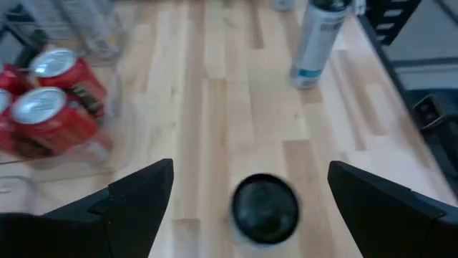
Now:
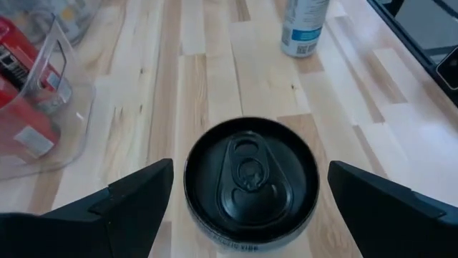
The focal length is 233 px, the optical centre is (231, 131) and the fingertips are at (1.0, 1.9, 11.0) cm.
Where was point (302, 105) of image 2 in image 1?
[302, 132]
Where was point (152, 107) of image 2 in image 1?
[182, 125]
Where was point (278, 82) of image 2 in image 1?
[285, 110]
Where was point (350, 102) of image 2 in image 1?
[340, 131]
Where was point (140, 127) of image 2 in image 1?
[174, 142]
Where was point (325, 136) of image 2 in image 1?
[318, 159]
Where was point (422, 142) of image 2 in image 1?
[393, 170]
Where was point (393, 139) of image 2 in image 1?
[371, 165]
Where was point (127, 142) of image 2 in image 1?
[163, 154]
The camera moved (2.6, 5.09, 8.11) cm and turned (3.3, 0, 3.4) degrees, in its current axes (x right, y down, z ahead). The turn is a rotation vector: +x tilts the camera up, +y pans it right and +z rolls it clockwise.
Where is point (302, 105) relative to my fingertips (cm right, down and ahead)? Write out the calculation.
Same point in image 1: (302, 132)
Lens distortion: small
With the camera's turn undone = (302, 132) rotated by (-3.3, 0, -3.4) degrees = (302, 141)
Parallax in y = 141 − 105 = 36 px
Pixels from centre = 141 − 131 = 10 px
Depth = (focal length × move down − pixels from centre × move ahead) / parallax = (233 × 5.09 − 10 × 8.11) / 36 = (1185.97 − 81.1) / 36 = 1104.87 / 36 = 30.7 cm
Right of the camera = (x − centre x) × depth / focal length = (302 − 231) × 30.7 / 233 = 9.4 cm
Down from the camera = (y − centre y) × depth / focal length = (105 − 131) × 30.7 / 233 = -3.4 cm
Offset = (right, down, depth) − fingertips = (9.4, -3.4, 30.7) − (1.0, 1.9, 11.0) = (8.4, -5.3, 19.7) cm
Between the fingers? no
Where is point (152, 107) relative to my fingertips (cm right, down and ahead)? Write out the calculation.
Same point in image 1: (182, 125)
Lens distortion: small
With the camera's turn undone = (182, 125) rotated by (-3.3, 0, -3.4) degrees = (182, 141)
Parallax in y = 141 − 107 = 34 px
Pixels from centre = 141 − 131 = 10 px
Depth = (focal length × move down − pixels from centre × move ahead) / parallax = (233 × 5.09 − 10 × 8.11) / 34 = (1185.97 − 81.1) / 34 = 1104.87 / 34 = 32.5 cm
Right of the camera = (x − centre x) × depth / focal length = (152 − 231) × 32.5 / 233 = -11.0 cm
Down from the camera = (y − centre y) × depth / focal length = (107 − 131) × 32.5 / 233 = -3.3 cm
Offset = (right, down, depth) − fingertips = (-11.0, -3.3, 32.5) − (1.0, 1.9, 11.0) = (-12.0, -5.2, 21.5) cm
Between the fingers? no
